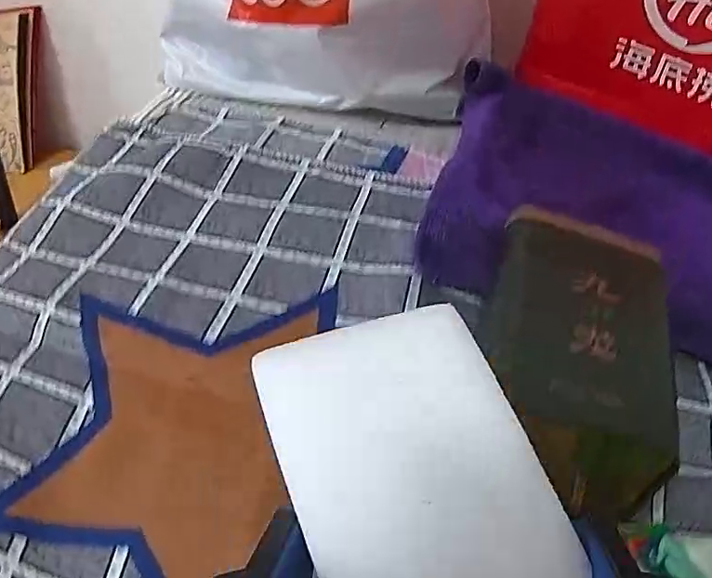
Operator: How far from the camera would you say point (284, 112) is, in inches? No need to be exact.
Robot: roughly 16 in
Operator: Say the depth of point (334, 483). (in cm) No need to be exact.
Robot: roughly 11 cm
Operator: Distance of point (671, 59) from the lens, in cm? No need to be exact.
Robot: roughly 37 cm
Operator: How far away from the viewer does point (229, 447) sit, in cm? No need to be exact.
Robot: roughly 22 cm
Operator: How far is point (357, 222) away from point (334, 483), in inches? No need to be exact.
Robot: roughly 9 in
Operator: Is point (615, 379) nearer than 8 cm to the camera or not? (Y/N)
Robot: N
